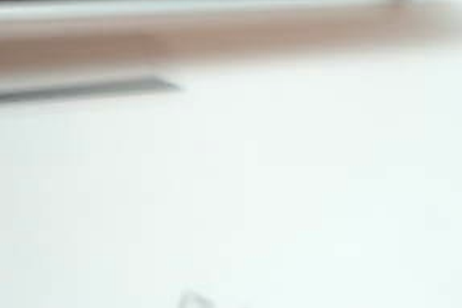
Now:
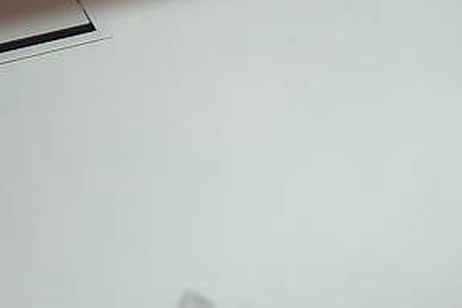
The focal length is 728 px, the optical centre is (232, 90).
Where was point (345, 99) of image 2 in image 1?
[424, 192]
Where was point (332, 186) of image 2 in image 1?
[408, 280]
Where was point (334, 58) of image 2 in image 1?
[413, 149]
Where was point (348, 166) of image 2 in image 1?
[426, 262]
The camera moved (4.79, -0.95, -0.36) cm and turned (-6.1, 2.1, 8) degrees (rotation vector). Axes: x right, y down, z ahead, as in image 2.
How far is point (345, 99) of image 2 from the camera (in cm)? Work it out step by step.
Match in image 1: (424, 192)
Lens distortion: small
With the camera's turn undone = (424, 192) rotated by (6.1, -2.1, -8) degrees = (401, 88)
Shift in x = 401 - 345 = 56 px
Pixels from centre = 401 - 232 = 169 px
Depth = (focal length * move right - pixels from centre * move ahead) / shift = (728 * 4.79 - 169 * (-0.36)) / 56 = (3487.12 - (-60.84)) / 56 = 3547.96 / 56 = 63.4 cm
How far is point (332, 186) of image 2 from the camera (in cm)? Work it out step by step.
Match in image 1: (408, 280)
Lens distortion: small
With the camera's turn undone = (408, 280) rotated by (6.1, -2.1, -8) degrees = (396, 175)
Shift in x = 396 - 332 = 64 px
Pixels from centre = 396 - 232 = 164 px
Depth = (focal length * move right - pixels from centre * move ahead) / shift = (728 * 4.79 - 164 * (-0.36)) / 64 = (3487.12 - (-59.04)) / 64 = 3546.16 / 64 = 55.4 cm
